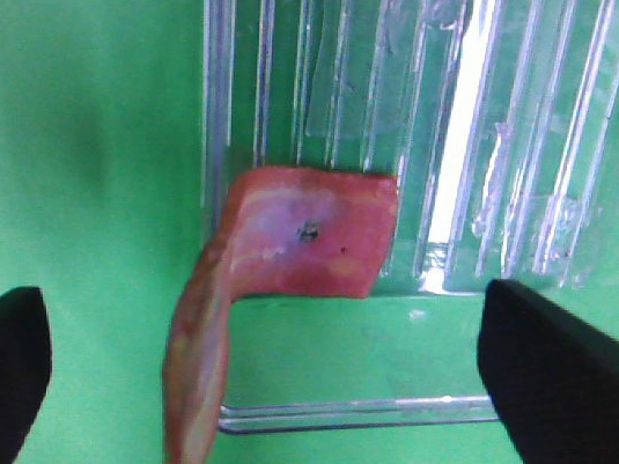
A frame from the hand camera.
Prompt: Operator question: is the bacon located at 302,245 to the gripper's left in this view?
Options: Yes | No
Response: No

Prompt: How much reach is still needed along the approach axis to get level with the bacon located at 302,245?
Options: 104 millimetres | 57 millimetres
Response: 57 millimetres

